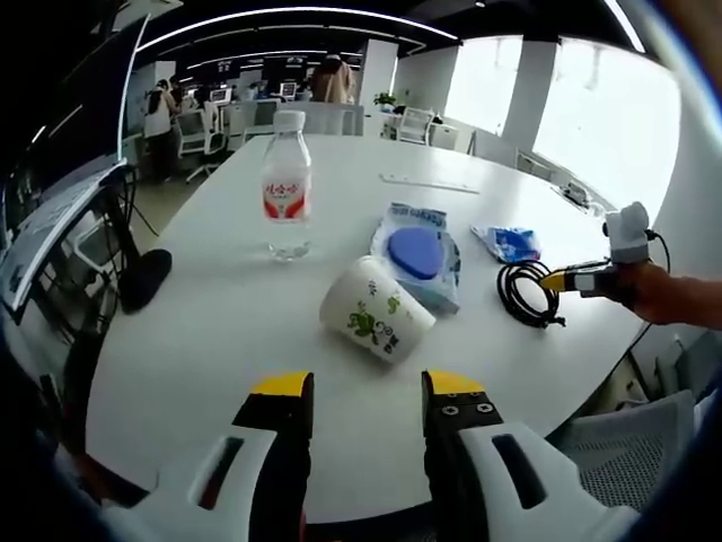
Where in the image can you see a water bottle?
[287,186]

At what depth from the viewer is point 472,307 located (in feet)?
0.874

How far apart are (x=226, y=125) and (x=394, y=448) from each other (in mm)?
3235

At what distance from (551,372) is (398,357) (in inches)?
7.91

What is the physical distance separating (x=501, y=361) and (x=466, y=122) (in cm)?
422.8

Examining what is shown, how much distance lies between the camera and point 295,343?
201mm

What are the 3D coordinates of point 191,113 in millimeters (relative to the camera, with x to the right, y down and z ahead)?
(-1940, -1708, 1633)

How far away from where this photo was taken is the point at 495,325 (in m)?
0.249

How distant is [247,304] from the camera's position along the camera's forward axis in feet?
0.734

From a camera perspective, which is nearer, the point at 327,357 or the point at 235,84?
the point at 327,357

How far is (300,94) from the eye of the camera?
8.136 ft

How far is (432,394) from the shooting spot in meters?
0.082

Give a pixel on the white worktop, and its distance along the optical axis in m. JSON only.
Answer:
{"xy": [226, 316], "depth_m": 0.207}

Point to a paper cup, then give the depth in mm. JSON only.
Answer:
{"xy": [376, 308], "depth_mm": 178}

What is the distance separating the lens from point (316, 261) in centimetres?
29.0

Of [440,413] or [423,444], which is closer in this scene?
[440,413]

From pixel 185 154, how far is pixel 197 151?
16.7 centimetres

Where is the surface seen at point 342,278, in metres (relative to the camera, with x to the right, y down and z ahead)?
(-0.020, 0.007, 0.187)

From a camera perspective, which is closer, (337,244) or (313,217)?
(337,244)

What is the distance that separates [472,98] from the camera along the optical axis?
2.951 meters
